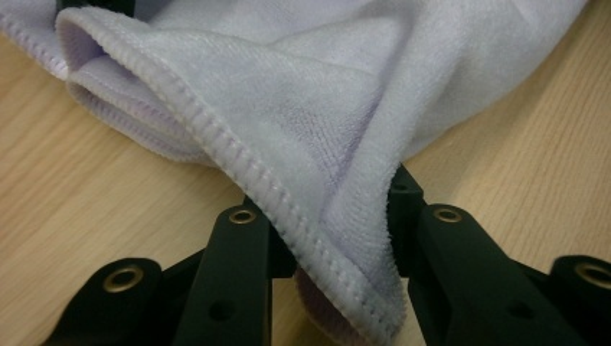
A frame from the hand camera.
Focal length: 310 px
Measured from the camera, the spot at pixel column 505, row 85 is 5in away.
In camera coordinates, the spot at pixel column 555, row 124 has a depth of 5in.
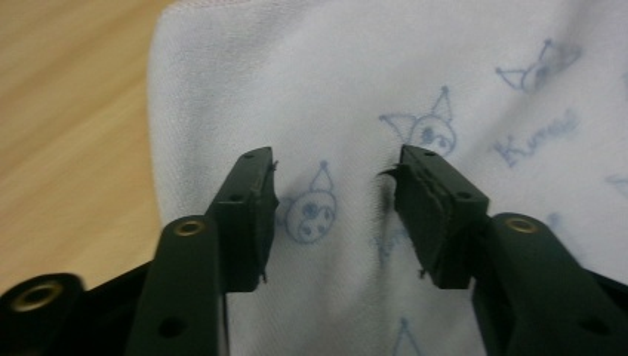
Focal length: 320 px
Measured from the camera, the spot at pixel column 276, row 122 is 5in away.
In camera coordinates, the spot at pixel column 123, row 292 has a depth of 3in.
